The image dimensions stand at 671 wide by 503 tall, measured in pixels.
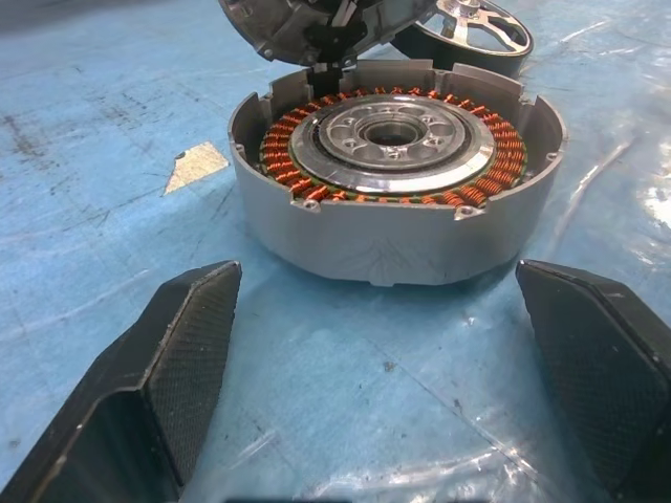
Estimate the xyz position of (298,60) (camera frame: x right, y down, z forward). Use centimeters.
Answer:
(-1.2, -6.3, 13.6)

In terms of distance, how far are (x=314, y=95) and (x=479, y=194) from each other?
0.07 meters

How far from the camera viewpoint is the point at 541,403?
0.301 feet

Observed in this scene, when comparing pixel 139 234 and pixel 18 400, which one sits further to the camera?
pixel 139 234

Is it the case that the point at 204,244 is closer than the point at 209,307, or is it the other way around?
the point at 209,307

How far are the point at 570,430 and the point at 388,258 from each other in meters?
0.05

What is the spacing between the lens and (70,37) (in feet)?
0.99

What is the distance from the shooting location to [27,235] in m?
0.14

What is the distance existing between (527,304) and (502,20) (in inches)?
7.67

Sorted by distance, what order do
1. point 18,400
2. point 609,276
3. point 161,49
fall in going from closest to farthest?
point 18,400
point 609,276
point 161,49

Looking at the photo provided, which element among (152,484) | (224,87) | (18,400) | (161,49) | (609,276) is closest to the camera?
(152,484)

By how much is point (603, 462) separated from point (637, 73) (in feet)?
0.76

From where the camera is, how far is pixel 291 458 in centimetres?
8.5

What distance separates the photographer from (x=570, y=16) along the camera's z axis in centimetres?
30.0

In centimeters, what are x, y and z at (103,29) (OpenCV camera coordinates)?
(-17.6, -16.8, 31.1)

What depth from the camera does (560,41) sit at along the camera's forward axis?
26.2cm

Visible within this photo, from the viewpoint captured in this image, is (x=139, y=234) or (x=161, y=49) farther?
(x=161, y=49)

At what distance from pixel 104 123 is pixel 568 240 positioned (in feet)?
0.67

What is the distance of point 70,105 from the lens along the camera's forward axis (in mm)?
213

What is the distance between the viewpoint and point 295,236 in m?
0.10

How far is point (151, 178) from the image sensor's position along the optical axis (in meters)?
0.16

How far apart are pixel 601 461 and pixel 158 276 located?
0.378 feet

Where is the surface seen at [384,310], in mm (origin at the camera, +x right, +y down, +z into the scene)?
(13, 16, 112)
